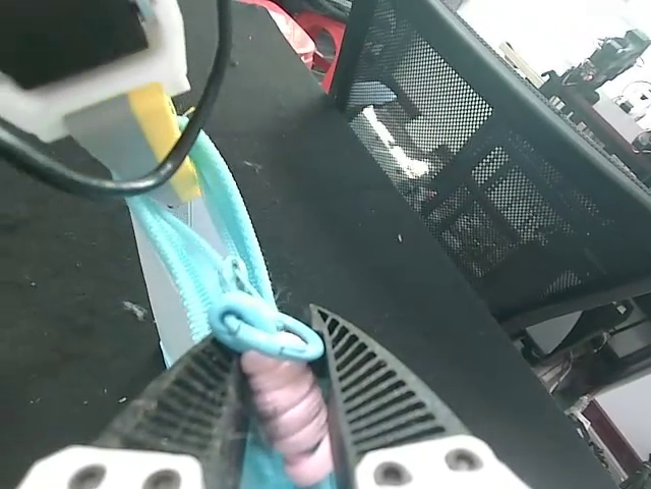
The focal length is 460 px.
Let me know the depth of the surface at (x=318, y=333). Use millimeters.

121 mm.

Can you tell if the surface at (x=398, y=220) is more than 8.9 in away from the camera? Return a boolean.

True

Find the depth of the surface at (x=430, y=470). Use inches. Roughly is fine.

3 in.

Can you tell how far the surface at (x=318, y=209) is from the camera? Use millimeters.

451 mm.

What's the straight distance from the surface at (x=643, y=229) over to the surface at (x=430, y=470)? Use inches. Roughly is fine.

19 in.

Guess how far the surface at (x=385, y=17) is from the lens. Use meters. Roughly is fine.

0.57 m.

